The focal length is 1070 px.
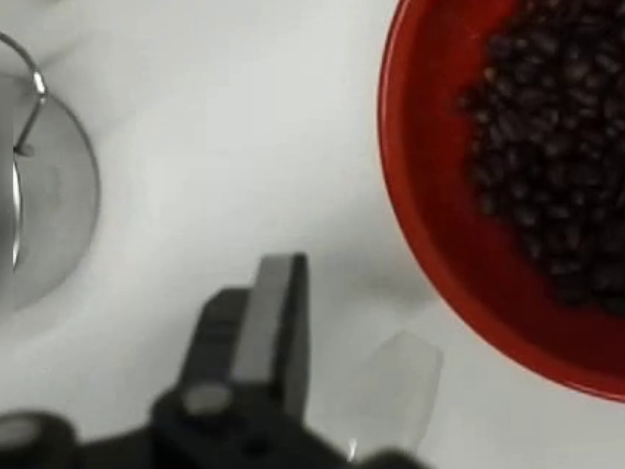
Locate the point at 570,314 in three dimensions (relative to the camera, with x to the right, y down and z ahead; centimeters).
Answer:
(7.9, 2.4, 32.7)

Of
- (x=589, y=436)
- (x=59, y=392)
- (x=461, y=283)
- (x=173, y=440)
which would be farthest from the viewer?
(x=59, y=392)

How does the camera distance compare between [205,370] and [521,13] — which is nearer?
[205,370]

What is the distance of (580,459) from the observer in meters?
0.368

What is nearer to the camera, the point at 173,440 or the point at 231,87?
the point at 173,440

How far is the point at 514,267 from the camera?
1.094 ft

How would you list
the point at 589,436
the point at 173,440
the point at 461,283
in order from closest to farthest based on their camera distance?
the point at 173,440 < the point at 461,283 < the point at 589,436

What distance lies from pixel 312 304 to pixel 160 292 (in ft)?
0.185

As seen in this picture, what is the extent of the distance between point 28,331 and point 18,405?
0.093ft

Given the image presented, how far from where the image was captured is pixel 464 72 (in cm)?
33.7

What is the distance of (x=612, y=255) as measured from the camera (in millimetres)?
330

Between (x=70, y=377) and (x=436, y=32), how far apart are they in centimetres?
19.1

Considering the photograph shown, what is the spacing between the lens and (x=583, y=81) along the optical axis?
324 mm

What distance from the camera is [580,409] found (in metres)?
0.366

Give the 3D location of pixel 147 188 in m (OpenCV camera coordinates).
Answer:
(-0.059, -0.017, 0.392)

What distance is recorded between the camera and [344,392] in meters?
0.385

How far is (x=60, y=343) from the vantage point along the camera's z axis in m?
0.406

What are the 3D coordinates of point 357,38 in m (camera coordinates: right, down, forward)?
(0.016, -0.068, 0.368)

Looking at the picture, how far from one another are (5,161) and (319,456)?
0.242m

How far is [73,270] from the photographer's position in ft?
1.319

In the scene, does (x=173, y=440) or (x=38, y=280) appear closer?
(x=173, y=440)

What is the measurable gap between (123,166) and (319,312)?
8.9 cm

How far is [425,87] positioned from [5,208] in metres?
0.131
